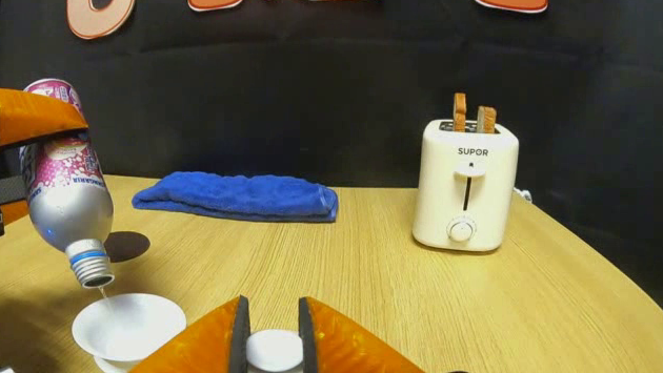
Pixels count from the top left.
Question: How much greater is the camera distance to the cream toaster located at (x=465, y=186) than to the wooden table located at (x=435, y=314), in millimetres?
Answer: 77 millimetres

Question: How much greater is the camera distance to the coaster located at (x=129, y=246) than to the white teacup lid located at (x=275, y=350), in millimetres?
Answer: 284 millimetres

Question: How much greater is the camera distance to the blue folded cloth located at (x=240, y=197) than to the surface at (x=412, y=320), in millimetres?
Answer: 259 millimetres

